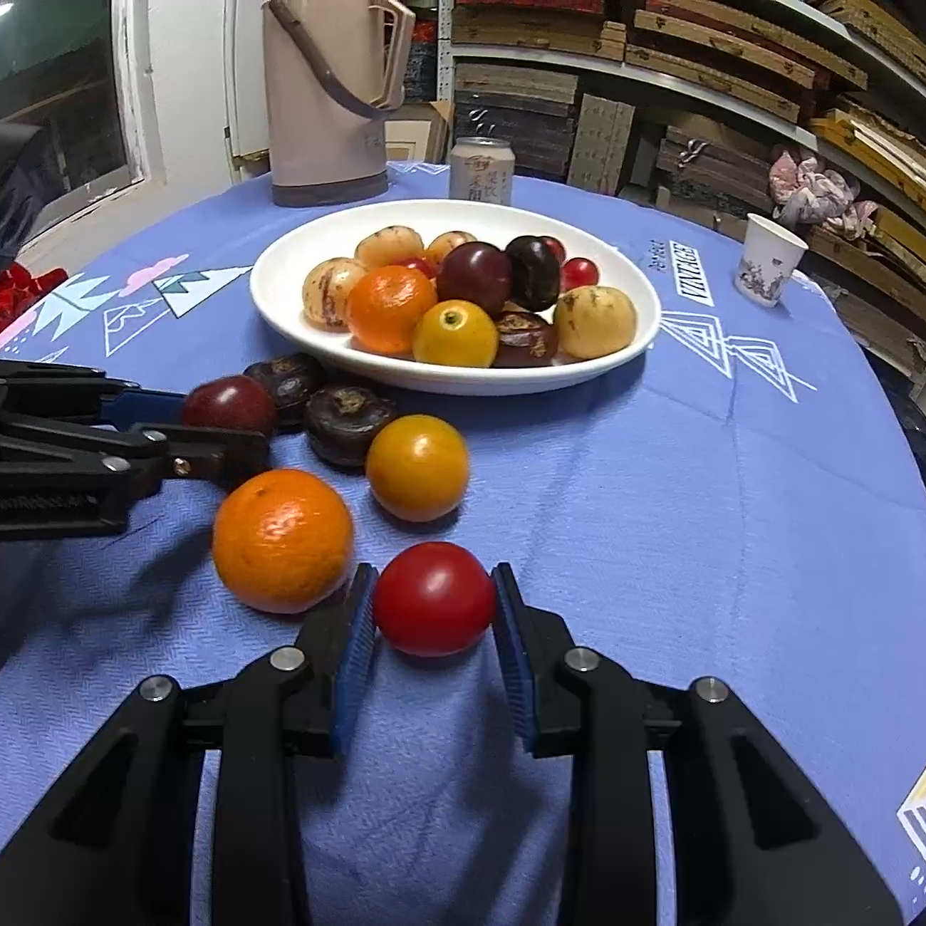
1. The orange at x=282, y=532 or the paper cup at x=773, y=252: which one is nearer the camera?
Comparing how far the orange at x=282, y=532 and the paper cup at x=773, y=252 are from the camera, the nearer is the orange.
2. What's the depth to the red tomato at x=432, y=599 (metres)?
The estimated depth of the red tomato at x=432, y=599 from the camera is 0.100 metres.
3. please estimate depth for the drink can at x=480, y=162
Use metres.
The distance from the camera to the drink can at x=480, y=162 is 0.340 metres.
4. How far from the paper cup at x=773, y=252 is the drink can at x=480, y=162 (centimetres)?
The estimated distance from the paper cup at x=773, y=252 to the drink can at x=480, y=162 is 30.1 centimetres.
